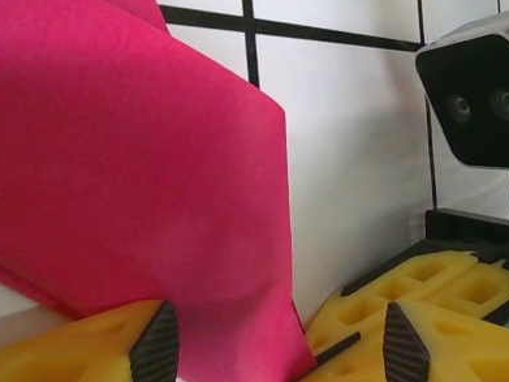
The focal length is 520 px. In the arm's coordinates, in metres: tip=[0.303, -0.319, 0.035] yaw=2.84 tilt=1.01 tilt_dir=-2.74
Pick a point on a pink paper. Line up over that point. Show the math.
Pink paper: pixel (60, 136)
Going straight down, the gripper lands at: (203, 307)
Error right in the picture ≈ -0.032 m
Error up in the picture ≈ 0.033 m
Picture right, in the arm's axes = (cos(yaw), sin(yaw)) = (cos(2.84), sin(2.84)) = (-0.955, 0.297)
Picture up, in the arm's axes = (-sin(yaw), cos(yaw)) = (-0.297, -0.955)
Move = error right · picture right + error up · picture up = -0.032 · (-0.955, 0.297) + 0.033 · (-0.297, -0.955) = (0.021, -0.041) m
New position = tip + move = (0.303, -0.319) + (0.021, -0.041) = (0.324, -0.360) m
Distance to move = √(0.021² + (-0.041)²) = 0.046 m
Lined up to begin with (within 0.02 m)? 0.046 ≥ 0.02, so no
